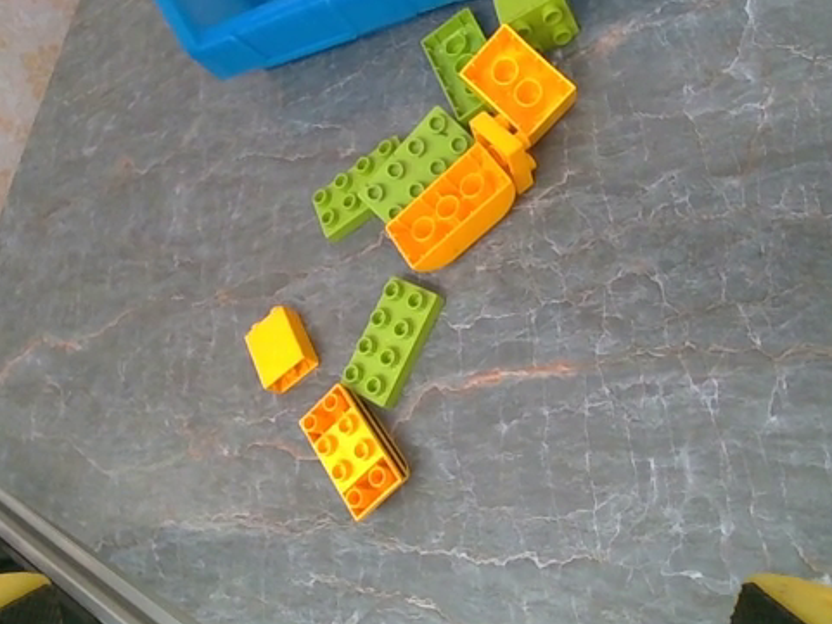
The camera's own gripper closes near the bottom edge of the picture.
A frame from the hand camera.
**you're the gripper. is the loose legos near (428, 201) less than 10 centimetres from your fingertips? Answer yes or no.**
No.

